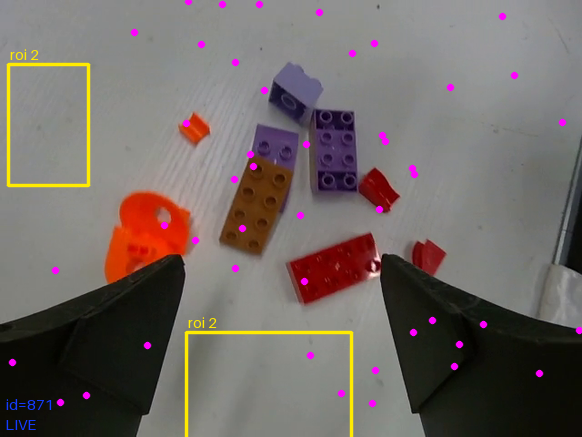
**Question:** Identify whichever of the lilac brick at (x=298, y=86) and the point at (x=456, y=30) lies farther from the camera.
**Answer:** Of the lilac brick at (x=298, y=86) and the point at (x=456, y=30), the more distant from the viewpoint is the point at (x=456, y=30).

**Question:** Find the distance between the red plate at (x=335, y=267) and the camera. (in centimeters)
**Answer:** Relative to the camera, the red plate at (x=335, y=267) sits at a depth of 24.8 cm.

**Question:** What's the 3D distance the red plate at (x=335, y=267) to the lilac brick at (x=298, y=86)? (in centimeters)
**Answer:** Taking depth into account, the red plate at (x=335, y=267) and the lilac brick at (x=298, y=86) are 12.9 cm apart.

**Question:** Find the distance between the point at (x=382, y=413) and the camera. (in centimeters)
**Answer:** The distance from the camera to the point at (x=382, y=413) comes out to 25.9 cm.

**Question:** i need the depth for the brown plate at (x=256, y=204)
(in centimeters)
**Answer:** Relative to the camera, the brown plate at (x=256, y=204) sits at a depth of 23.9 cm.

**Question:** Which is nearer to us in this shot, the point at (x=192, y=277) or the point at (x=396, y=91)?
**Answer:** From the camera's viewpoint, the closer of the point at (x=192, y=277) and the point at (x=396, y=91) is the point at (x=192, y=277).

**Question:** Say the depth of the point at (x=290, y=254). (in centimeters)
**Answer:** The distance between the lens and the point at (x=290, y=254) is 26.2 cm.

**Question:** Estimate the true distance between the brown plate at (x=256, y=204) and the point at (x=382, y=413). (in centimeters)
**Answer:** Taking depth into account, the brown plate at (x=256, y=204) and the point at (x=382, y=413) are 17.8 cm apart.

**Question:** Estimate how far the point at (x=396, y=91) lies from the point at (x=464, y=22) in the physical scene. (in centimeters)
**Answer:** The point at (x=464, y=22) and the point at (x=396, y=91) sit about 10.3 cm from each other.

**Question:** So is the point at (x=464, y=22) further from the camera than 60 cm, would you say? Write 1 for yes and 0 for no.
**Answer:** 0

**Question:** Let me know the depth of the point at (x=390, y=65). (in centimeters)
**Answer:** Relative to the camera, the point at (x=390, y=65) sits at a depth of 30.0 cm.

